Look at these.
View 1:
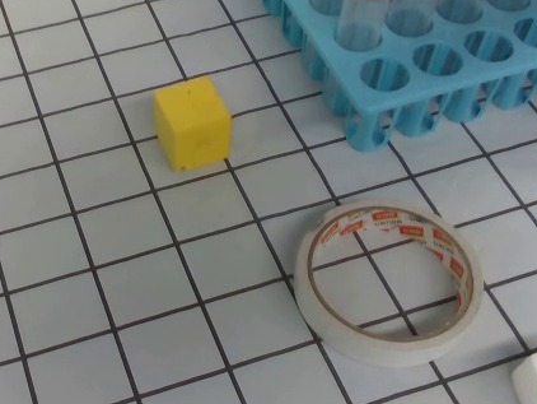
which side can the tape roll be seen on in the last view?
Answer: Right.
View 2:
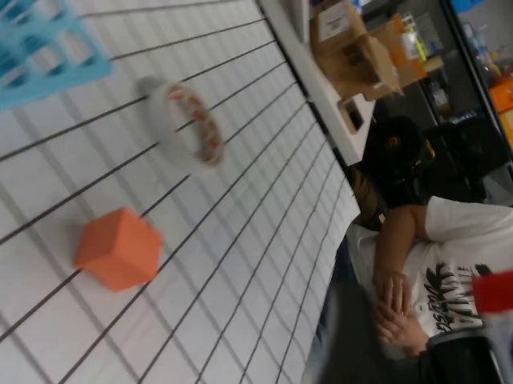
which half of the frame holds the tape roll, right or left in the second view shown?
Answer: Left.
